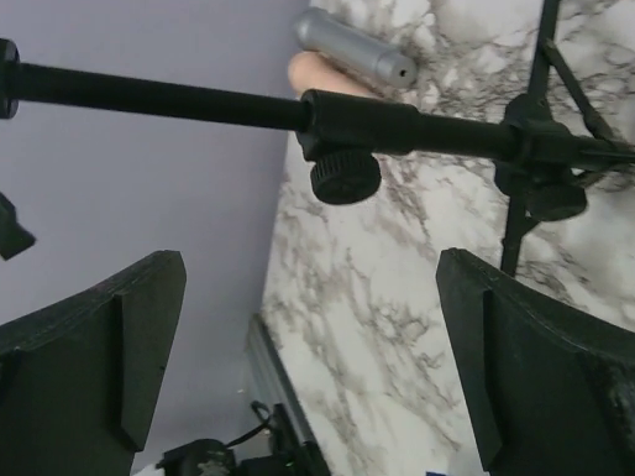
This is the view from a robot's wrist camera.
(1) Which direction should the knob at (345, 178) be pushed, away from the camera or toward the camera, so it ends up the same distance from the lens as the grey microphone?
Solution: Away from the camera
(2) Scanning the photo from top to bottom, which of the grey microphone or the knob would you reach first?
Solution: The grey microphone
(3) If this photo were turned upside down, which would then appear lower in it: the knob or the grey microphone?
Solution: The grey microphone
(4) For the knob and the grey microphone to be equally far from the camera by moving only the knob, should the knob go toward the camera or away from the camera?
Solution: Away from the camera
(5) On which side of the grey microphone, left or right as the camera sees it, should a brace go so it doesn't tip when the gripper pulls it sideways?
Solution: Left
